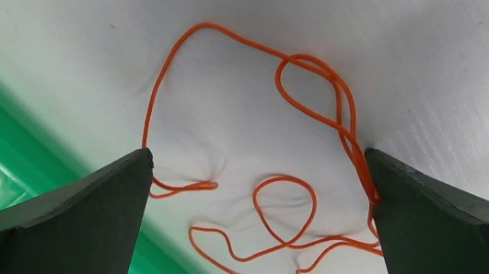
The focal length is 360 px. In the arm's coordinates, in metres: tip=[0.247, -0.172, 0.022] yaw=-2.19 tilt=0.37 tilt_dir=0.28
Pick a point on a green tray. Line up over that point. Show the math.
Green tray: pixel (14, 162)
Where the gripper would land: (265, 137)
Error right in the picture ≈ -0.128 m
Error up in the picture ≈ -0.026 m
Picture right, in the arm's axes = (cos(yaw), sin(yaw)) = (cos(-2.19), sin(-2.19)) = (-0.580, -0.814)
Picture up, in the arm's axes = (-sin(yaw), cos(yaw)) = (0.814, -0.580)
Move = error right × picture right + error up × picture up = -0.128 × (-0.580, -0.814) + (-0.026) × (0.814, -0.580) = (0.053, 0.119) m
New position = tip + move = (0.247, -0.172) + (0.053, 0.119) = (0.300, -0.053) m
Distance to move = √(0.053² + 0.119²) = 0.130 m
Already lined up (within 0.02 m)? 0.130 ≥ 0.02, so no
